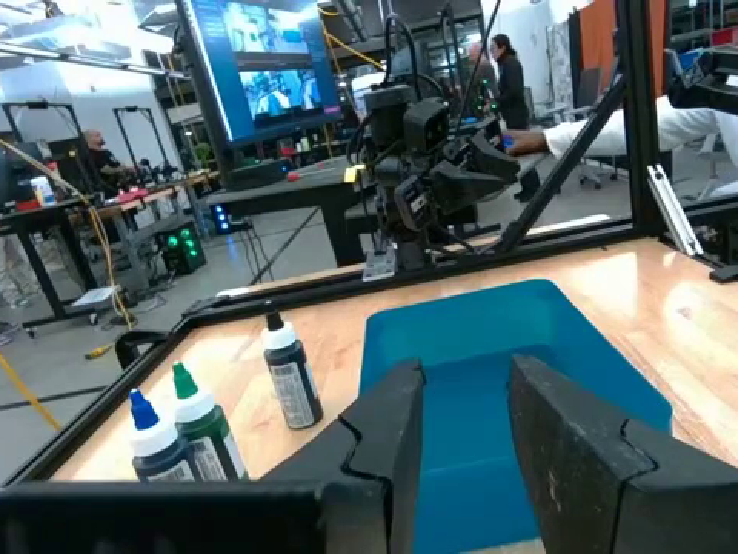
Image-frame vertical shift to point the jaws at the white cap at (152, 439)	Down.
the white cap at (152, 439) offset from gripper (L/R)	Left by 174 millimetres.
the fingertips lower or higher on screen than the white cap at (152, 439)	Higher.
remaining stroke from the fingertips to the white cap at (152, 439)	159 millimetres.
